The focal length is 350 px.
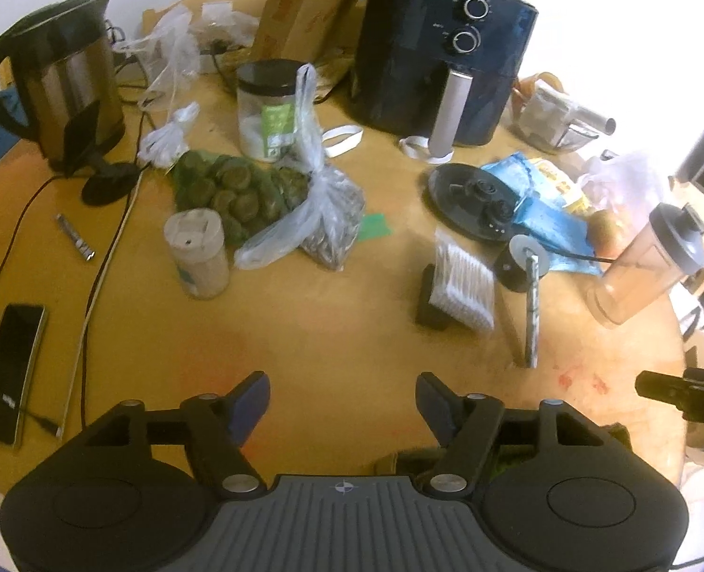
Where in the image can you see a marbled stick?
(531, 309)

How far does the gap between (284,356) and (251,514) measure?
21.2 centimetres

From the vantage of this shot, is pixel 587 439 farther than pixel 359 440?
No

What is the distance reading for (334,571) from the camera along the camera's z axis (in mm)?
39

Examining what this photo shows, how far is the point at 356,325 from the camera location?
28.7cm

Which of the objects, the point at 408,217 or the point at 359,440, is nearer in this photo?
the point at 359,440

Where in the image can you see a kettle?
(58,79)

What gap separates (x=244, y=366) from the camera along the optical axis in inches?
9.72

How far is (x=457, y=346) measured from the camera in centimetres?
28.9

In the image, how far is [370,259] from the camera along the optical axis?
0.322m

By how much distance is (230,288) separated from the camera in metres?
0.281

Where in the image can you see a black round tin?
[516,264]

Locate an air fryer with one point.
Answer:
(441, 55)

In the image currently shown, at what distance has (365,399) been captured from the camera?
25.4cm

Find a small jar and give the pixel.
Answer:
(197, 253)

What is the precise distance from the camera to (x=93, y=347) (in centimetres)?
22.5

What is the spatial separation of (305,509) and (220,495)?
0.058 ft

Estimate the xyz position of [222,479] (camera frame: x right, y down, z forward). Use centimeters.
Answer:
(-2.6, 3.9, 5.9)

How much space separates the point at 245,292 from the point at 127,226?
151 mm

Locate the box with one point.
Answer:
(390, 461)

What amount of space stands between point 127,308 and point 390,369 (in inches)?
8.93

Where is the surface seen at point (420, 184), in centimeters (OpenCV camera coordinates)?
(8.0, -11.9, 38.8)
